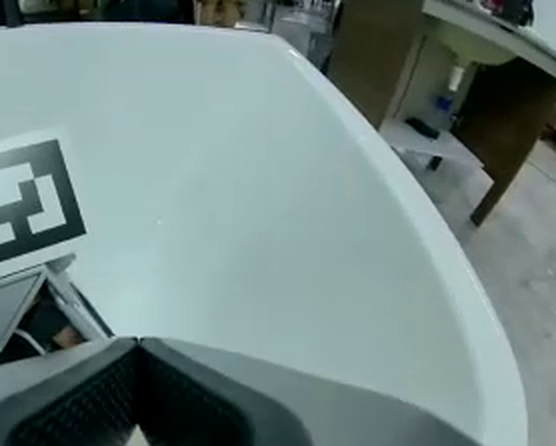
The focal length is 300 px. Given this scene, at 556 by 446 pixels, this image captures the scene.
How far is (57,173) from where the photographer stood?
11.7 centimetres

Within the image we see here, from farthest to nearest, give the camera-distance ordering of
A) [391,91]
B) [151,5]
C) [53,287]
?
1. [151,5]
2. [391,91]
3. [53,287]

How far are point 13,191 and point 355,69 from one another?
45.03 inches

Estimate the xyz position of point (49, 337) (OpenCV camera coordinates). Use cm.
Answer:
(-11.9, 6.9, 13.2)

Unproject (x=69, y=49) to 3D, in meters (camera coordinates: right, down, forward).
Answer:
(-0.375, -0.342, 0.425)

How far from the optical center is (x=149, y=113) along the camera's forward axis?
53.8 cm

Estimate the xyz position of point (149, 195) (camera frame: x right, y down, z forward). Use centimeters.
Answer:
(-27.8, -5.9, 62.6)

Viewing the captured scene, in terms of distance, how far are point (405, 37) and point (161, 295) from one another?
905 millimetres

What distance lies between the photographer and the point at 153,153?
22.96 inches

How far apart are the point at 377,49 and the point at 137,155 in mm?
808

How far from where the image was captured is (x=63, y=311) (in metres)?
0.133

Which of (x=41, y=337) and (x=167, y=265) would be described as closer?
(x=41, y=337)

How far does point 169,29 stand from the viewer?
473 mm

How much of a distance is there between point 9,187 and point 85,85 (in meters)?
0.514

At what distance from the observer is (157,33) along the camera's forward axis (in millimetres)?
467

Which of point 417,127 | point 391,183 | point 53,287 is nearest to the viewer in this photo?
point 53,287

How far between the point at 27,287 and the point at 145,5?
2.404m

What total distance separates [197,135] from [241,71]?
15.4 cm

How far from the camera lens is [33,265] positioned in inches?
4.19

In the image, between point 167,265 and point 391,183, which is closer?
point 391,183

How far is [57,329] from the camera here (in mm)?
134

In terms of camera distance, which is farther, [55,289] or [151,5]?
[151,5]

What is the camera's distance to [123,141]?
1.811 ft
